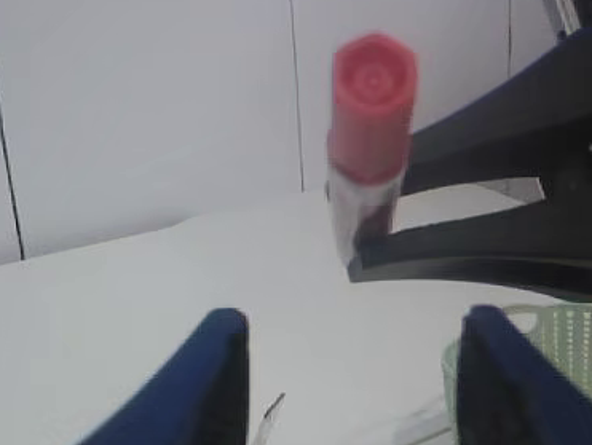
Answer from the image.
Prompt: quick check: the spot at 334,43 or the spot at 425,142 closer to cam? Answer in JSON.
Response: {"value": "spot at 425,142"}

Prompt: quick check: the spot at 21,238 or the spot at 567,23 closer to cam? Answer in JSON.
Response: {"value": "spot at 567,23"}

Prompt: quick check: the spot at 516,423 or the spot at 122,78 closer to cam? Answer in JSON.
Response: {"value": "spot at 516,423"}

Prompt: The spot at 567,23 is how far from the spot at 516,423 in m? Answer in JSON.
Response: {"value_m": 0.162}

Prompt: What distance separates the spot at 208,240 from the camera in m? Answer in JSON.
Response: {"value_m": 1.031}

